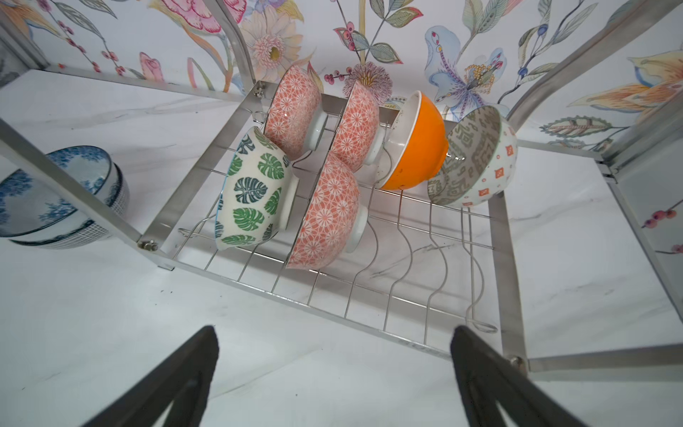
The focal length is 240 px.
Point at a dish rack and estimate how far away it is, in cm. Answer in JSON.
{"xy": [406, 288], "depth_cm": 28.8}
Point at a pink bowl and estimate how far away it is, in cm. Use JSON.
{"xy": [333, 226], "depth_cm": 19.3}
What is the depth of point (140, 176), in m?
0.359
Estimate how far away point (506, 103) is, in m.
0.432
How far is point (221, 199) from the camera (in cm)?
19.0
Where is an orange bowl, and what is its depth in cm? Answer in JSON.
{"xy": [416, 146], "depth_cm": 24.3}
